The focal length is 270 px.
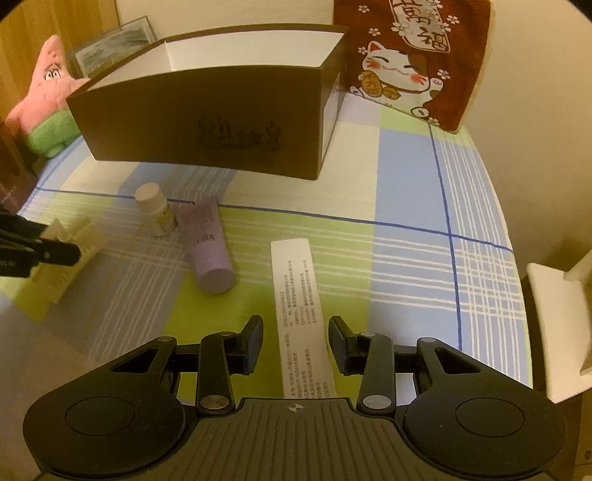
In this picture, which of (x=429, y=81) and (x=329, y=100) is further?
(x=429, y=81)

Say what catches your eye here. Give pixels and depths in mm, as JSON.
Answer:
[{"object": "long white printed box", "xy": [296, 289], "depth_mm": 149}, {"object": "clip", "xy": [70, 252], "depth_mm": 167}, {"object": "red cat cushion", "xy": [407, 62], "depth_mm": 296}]

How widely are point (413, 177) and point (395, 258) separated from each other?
115mm

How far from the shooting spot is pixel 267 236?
0.23m

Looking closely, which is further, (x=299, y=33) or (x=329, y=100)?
(x=299, y=33)

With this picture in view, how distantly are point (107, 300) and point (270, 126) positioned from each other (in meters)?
0.21

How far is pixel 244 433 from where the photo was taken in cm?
4.7

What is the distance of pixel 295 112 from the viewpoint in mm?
210

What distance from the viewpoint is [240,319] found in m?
0.19

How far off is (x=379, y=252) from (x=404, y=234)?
0.03 m

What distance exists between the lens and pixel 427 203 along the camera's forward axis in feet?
0.83

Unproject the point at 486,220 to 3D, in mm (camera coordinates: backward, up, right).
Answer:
(-242, 38, 203)

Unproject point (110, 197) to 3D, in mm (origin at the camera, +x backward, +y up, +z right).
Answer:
(-275, 71, -224)

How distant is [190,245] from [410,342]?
18.0cm

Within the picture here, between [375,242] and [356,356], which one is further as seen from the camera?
[375,242]

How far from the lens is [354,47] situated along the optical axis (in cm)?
32.3

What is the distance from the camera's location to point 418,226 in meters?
0.24

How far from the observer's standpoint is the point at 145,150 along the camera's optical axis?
288 millimetres
